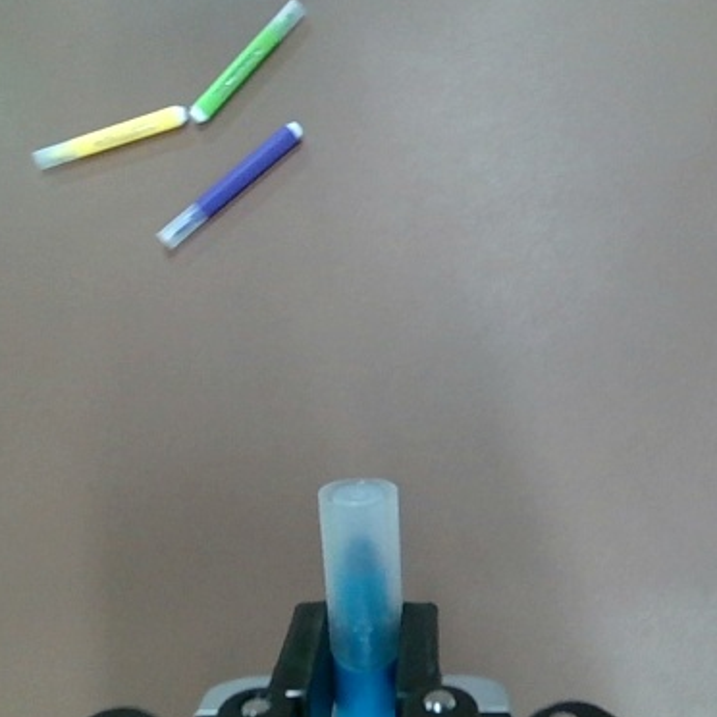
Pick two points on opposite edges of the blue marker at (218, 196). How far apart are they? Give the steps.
Actual size ≈ 13.3 cm
Edges: (162, 244), (299, 128)
Size in pixels = √((299 - 162)² + (244 - 128)²) = 180 px
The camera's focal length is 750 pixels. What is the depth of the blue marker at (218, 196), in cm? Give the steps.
Depth = focal length · actual size / size in pixels = 750 · 13.3 / 180 = 55.4 cm
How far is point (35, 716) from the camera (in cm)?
43.2
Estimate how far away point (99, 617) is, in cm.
44.8
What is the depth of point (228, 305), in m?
0.520
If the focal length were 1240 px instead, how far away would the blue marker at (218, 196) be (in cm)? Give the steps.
Depth = focal length · actual size / size in pixels = 1240 · 13.3 / 180 = 91.6 cm
